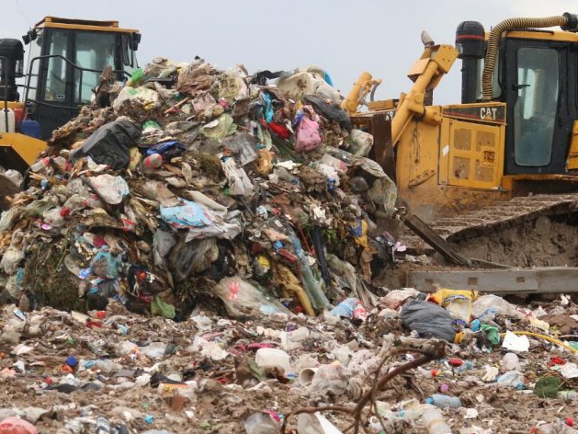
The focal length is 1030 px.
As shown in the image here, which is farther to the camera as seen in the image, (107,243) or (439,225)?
(439,225)

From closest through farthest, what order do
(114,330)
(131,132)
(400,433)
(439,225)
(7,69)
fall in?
(400,433) < (114,330) < (131,132) < (439,225) < (7,69)

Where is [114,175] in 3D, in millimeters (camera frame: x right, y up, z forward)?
(-1281, 307, 7532)

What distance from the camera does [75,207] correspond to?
7204 millimetres

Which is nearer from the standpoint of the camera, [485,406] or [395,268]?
[485,406]

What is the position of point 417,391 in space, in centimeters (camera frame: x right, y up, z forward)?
(63, -86, 514)

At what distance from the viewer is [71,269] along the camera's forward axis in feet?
23.1

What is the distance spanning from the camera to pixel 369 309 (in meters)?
7.94

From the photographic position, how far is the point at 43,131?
11.7m

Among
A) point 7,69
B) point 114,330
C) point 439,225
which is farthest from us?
point 7,69

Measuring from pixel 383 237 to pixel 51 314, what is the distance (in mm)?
3404

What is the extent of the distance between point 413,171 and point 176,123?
9.30ft

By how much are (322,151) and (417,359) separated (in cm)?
528

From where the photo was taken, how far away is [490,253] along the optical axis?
33.2 ft

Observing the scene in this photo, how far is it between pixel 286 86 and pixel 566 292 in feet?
10.4

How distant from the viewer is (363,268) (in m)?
8.65

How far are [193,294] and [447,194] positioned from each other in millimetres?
3805

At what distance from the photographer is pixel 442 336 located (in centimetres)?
673

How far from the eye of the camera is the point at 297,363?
5.61 metres

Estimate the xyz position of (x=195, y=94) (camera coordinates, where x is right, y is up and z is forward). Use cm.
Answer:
(-77, 101, 849)

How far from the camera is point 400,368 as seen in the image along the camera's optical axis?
12.3ft

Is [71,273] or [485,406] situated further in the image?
[71,273]

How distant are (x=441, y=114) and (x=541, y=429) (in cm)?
629
